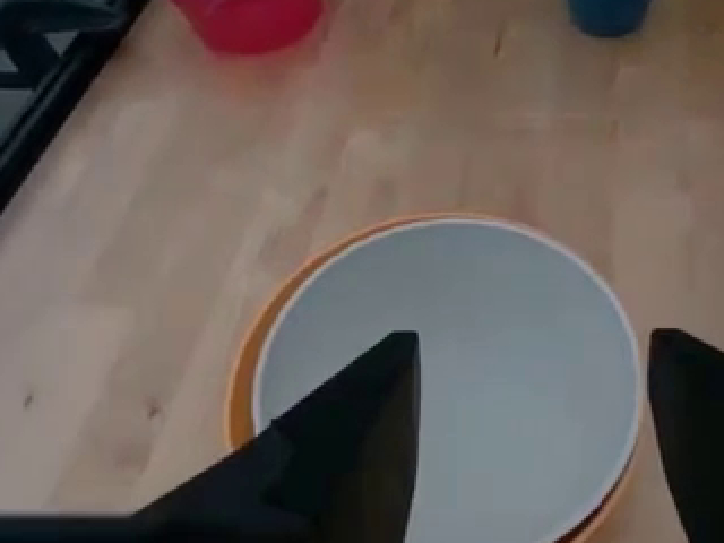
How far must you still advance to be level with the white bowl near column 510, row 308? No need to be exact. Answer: 19 cm more.
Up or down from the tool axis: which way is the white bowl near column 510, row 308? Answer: You'd move down.
